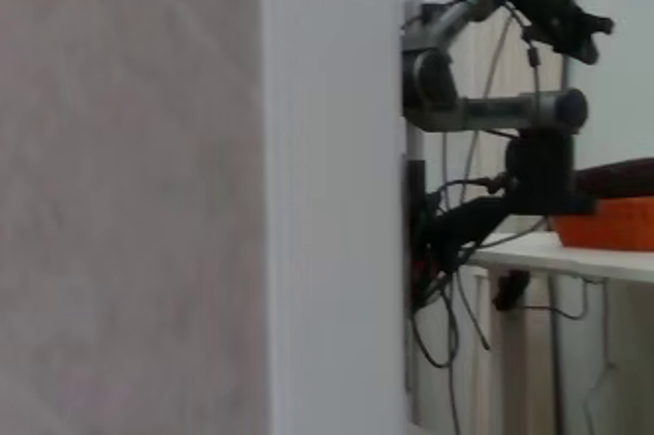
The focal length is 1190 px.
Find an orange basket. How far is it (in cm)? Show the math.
Location: (643, 224)
Edge pixels: (638, 198), (638, 250)
Size in pixels = 250 - 198 = 52 px
True size: about 7.3 cm
Depth = focal length * true size / size in pixels = 1190 * 7.3 / 52 = 167.1 cm
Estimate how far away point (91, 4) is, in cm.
45.5
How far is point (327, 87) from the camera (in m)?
0.463
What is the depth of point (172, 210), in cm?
46.7
